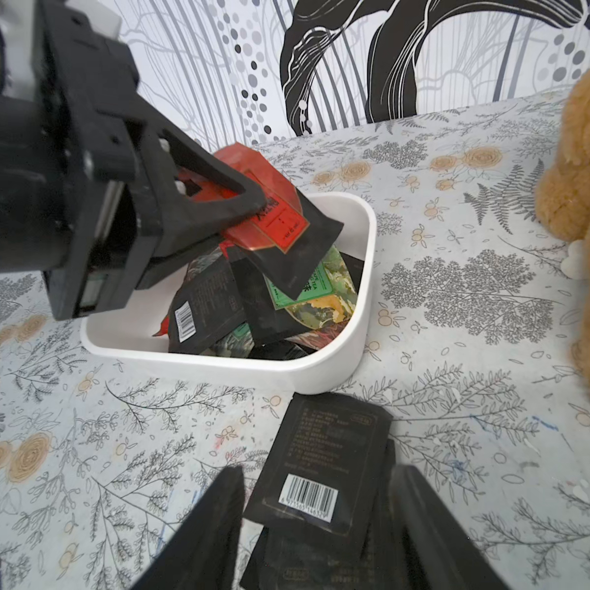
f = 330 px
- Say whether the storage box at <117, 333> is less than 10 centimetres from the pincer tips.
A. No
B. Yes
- A. No
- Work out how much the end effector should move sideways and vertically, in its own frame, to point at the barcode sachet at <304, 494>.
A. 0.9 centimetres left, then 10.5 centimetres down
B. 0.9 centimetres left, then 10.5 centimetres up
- A. 0.9 centimetres left, then 10.5 centimetres down
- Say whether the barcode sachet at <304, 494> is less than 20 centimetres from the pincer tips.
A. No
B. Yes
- B. Yes
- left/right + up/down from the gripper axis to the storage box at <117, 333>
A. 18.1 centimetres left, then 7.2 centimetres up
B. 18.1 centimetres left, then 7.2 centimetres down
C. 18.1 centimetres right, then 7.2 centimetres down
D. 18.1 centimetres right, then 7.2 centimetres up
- B. 18.1 centimetres left, then 7.2 centimetres down
